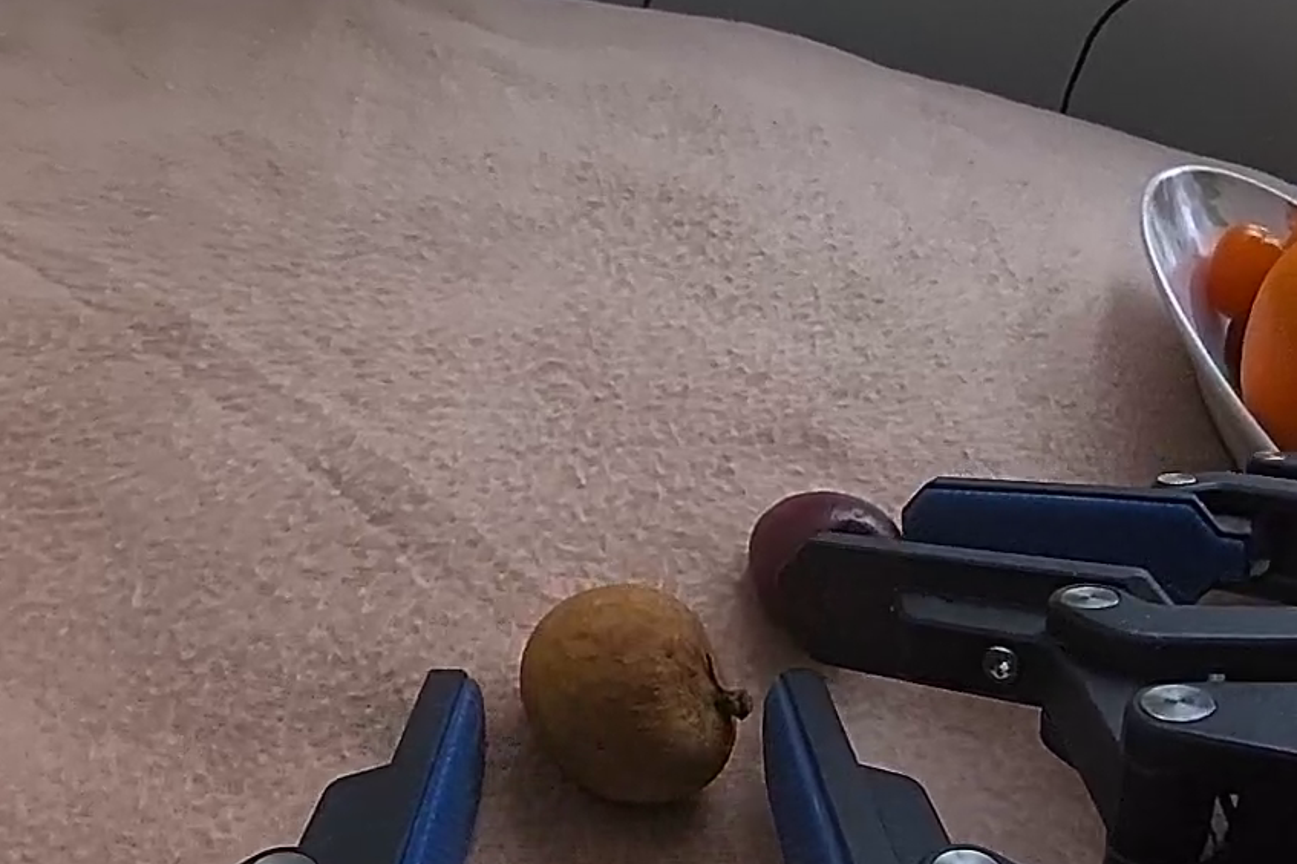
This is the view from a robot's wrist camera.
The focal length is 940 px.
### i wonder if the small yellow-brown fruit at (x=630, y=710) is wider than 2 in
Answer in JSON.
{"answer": false}

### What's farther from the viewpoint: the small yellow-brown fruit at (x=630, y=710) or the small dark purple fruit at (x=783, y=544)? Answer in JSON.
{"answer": "small dark purple fruit"}

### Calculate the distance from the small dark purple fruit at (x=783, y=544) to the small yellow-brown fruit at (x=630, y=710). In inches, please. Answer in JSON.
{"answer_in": 2}

